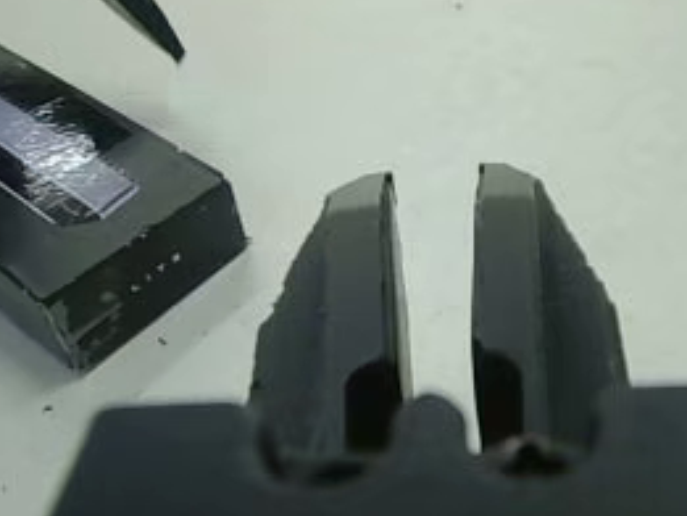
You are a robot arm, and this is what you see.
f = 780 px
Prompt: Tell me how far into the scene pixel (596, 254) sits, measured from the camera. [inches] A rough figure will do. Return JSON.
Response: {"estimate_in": 8}

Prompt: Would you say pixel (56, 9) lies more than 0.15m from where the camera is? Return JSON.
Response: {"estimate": true}

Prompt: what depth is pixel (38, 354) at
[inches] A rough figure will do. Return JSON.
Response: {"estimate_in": 8}

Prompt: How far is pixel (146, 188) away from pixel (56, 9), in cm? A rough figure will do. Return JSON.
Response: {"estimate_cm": 17}

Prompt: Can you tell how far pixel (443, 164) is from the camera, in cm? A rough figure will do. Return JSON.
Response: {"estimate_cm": 24}

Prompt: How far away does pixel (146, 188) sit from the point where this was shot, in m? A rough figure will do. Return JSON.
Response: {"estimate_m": 0.21}

